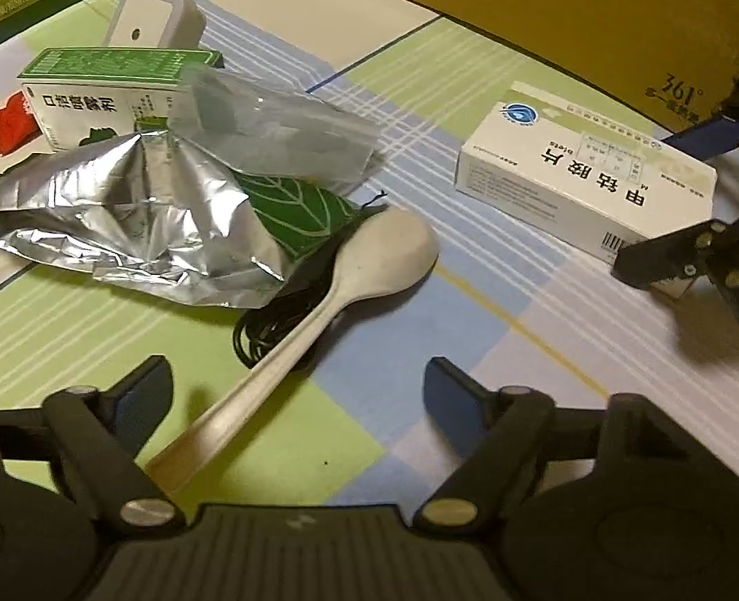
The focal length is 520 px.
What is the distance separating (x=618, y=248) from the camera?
0.669ft

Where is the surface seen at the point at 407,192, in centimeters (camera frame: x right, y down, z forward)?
(1.8, -5.0, 23.7)

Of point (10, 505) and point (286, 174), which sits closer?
point (10, 505)

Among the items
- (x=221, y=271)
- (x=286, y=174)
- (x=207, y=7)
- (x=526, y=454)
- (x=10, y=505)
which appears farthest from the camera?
(x=207, y=7)

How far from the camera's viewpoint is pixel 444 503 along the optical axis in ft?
0.226

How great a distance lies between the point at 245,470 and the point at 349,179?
0.443 ft

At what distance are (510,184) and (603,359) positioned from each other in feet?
0.275

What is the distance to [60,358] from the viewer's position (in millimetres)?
185

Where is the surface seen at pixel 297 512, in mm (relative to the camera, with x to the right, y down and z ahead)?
(-9, 29, 65)

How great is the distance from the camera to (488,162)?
212 mm

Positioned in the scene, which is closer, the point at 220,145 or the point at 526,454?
the point at 526,454

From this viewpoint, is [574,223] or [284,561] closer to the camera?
[284,561]

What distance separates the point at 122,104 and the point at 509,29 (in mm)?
248

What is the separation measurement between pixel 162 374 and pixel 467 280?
128 millimetres

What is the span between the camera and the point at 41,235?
0.615ft

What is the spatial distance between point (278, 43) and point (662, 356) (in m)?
0.292

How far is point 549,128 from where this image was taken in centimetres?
22.4

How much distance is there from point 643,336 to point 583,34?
0.619 ft

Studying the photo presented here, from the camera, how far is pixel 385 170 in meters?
0.246

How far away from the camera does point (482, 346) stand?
193 millimetres

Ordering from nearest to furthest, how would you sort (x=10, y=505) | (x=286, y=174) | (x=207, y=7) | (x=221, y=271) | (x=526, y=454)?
(x=10, y=505), (x=526, y=454), (x=221, y=271), (x=286, y=174), (x=207, y=7)

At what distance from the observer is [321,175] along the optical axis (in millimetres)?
216

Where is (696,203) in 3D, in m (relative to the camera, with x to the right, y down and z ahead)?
(0.150, -0.038, 0.197)
